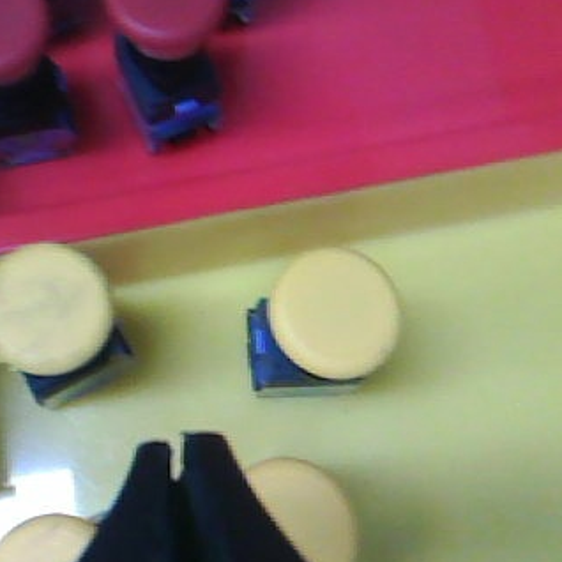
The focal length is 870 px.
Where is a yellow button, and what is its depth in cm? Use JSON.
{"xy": [334, 308], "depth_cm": 24.9}
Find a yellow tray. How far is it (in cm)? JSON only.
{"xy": [539, 462], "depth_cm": 31.1}
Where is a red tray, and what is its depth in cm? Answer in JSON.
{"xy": [460, 15], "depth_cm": 36.5}
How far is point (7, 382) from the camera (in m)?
0.314
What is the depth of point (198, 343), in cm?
32.1
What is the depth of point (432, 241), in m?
0.335
